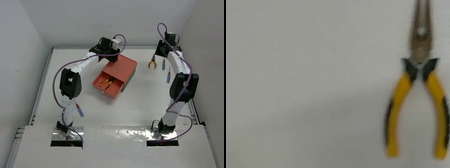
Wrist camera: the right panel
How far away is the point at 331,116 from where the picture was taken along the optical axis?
0.331 meters

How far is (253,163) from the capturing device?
0.351 metres

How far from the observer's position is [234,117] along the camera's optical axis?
1.187ft

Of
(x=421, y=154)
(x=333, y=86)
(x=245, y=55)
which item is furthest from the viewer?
(x=245, y=55)

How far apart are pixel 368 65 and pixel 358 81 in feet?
0.062

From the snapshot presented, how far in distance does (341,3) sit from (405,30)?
7.1 centimetres

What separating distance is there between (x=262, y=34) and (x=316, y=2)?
0.221 feet

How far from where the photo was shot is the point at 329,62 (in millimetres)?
338

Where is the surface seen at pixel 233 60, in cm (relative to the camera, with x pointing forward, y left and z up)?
(36.9, 11.0, 2.4)

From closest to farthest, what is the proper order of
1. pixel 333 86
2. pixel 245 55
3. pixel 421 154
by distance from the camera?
1. pixel 421 154
2. pixel 333 86
3. pixel 245 55

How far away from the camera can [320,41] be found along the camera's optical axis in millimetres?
343

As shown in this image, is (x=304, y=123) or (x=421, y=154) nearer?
(x=421, y=154)

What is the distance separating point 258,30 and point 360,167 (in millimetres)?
181

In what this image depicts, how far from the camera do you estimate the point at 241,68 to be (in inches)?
14.36

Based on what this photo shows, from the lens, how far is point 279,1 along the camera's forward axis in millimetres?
360

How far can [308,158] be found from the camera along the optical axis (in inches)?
13.13

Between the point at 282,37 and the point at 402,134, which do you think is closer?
the point at 402,134

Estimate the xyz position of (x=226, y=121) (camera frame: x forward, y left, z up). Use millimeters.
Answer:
(364, 120, -42)

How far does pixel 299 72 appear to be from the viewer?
34.5 centimetres

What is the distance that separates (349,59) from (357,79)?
0.85 inches

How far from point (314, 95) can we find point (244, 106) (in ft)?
0.260

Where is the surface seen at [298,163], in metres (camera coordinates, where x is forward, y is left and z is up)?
(0.336, 0.041, -0.083)
